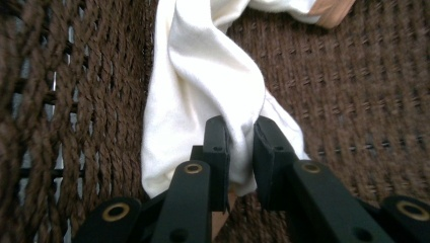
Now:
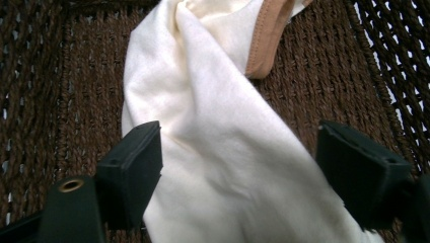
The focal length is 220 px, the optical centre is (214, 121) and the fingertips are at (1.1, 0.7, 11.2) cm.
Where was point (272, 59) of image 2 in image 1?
[347, 7]
